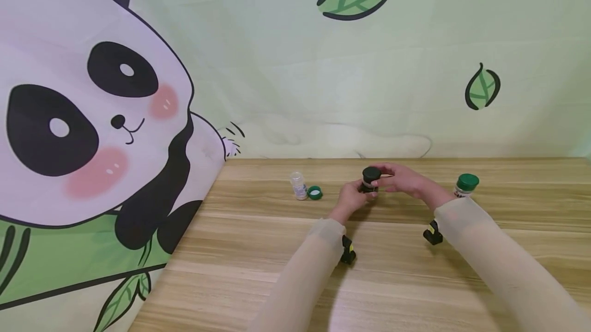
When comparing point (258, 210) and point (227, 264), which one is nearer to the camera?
point (227, 264)

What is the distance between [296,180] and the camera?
1.958 feet

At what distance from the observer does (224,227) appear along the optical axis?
623 millimetres

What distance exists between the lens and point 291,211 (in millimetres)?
628

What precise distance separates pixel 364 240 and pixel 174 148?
51.5 centimetres

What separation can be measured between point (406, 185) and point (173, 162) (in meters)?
0.54

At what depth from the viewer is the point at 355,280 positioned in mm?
479

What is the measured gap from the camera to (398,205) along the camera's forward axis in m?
0.60

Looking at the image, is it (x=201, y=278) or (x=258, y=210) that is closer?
(x=201, y=278)

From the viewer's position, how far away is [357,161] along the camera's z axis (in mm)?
742

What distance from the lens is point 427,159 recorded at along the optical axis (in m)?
0.68

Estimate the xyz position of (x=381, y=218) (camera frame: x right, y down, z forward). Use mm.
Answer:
(198, 141, 579)

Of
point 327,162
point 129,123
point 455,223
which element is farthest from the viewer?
point 327,162

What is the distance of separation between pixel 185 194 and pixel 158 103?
25.7 centimetres

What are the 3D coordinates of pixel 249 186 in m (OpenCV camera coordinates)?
(-0.153, 0.070, 0.729)

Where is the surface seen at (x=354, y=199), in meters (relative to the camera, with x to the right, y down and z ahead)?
(0.121, 0.080, 0.524)

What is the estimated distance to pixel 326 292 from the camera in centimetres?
47.2

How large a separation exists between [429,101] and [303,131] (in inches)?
12.67

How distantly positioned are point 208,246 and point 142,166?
0.26m

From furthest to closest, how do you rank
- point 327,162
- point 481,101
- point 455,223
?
point 327,162 → point 481,101 → point 455,223

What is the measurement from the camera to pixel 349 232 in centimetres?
56.3

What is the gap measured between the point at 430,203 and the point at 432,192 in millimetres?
26

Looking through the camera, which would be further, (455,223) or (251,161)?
(251,161)
